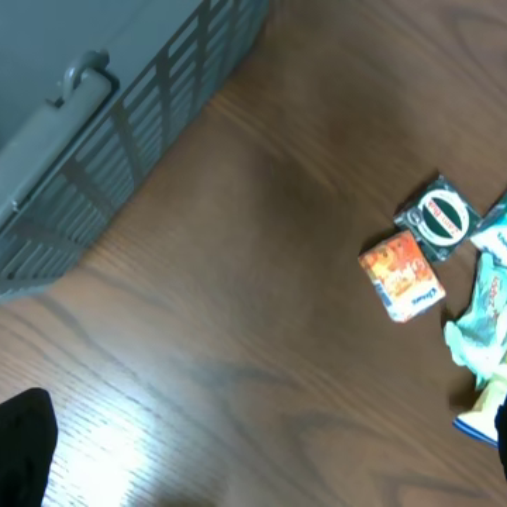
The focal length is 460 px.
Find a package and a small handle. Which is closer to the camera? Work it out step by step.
Package: at (396, 265), depth ~ 43.0 cm
Small handle: at (95, 58), depth ~ 16.0 cm
Comparison: 16.0 < 43.0
Closer to the camera: small handle
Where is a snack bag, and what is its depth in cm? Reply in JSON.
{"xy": [480, 335], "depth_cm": 43.7}
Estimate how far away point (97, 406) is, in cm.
40.5
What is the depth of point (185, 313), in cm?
42.7
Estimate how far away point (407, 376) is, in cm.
45.1
